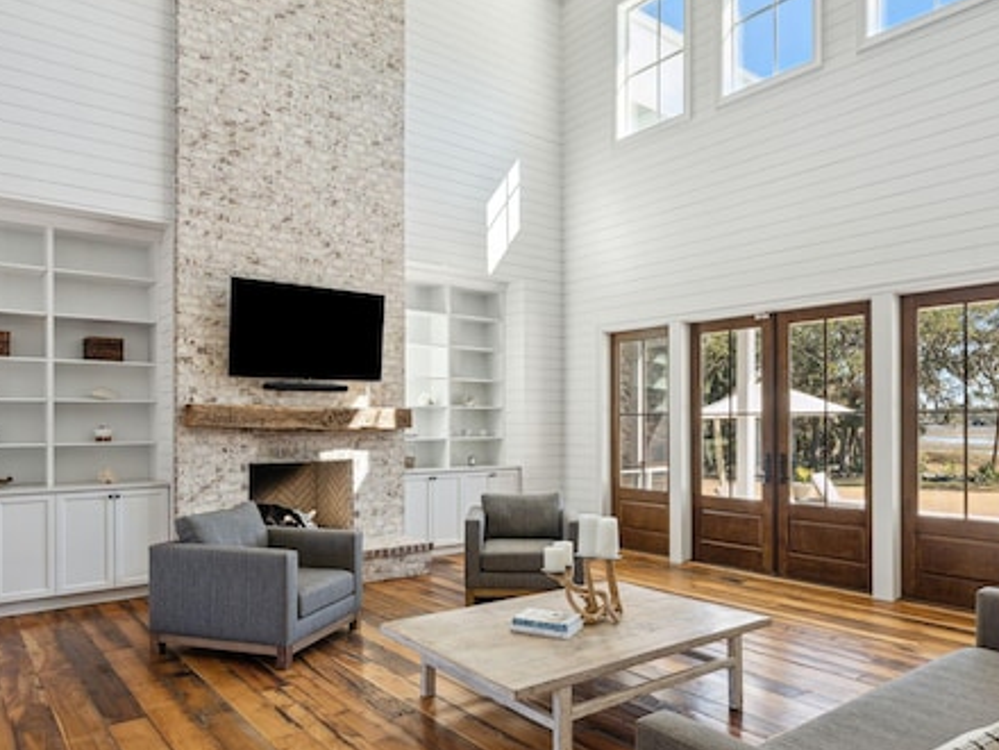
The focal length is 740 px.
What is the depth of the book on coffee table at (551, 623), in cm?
327.1
